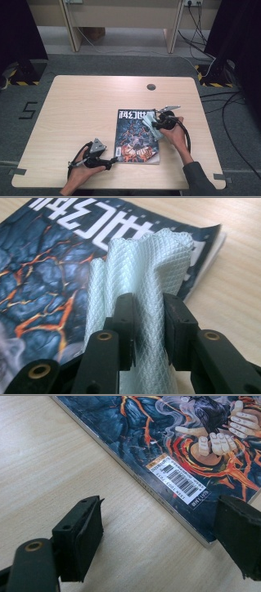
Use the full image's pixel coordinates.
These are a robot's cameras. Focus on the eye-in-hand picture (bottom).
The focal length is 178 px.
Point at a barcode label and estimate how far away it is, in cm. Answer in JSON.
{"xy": [179, 479], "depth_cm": 12.1}
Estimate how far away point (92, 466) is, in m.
0.130
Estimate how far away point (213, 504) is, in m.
0.113
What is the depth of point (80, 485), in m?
0.121
